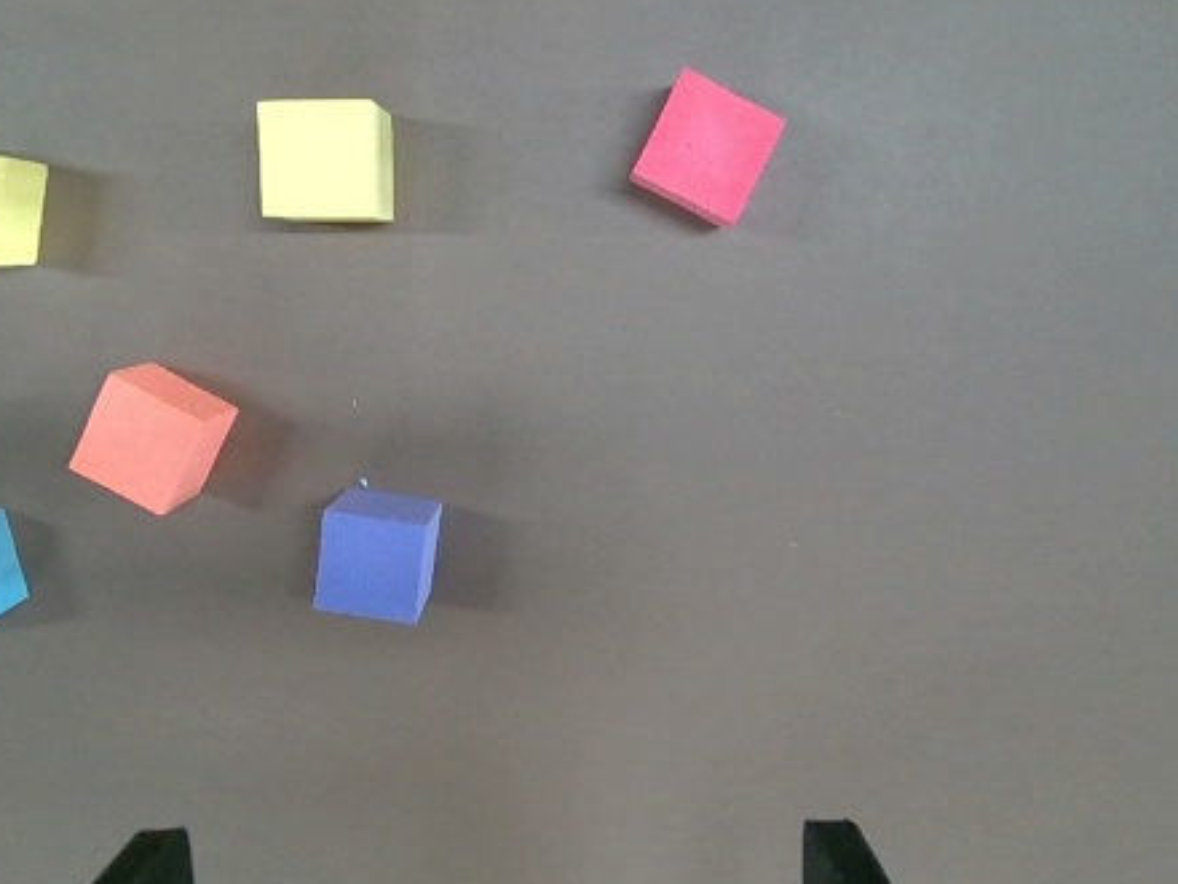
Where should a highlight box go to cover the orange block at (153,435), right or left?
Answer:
Left
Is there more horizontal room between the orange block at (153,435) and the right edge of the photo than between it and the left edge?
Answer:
Yes
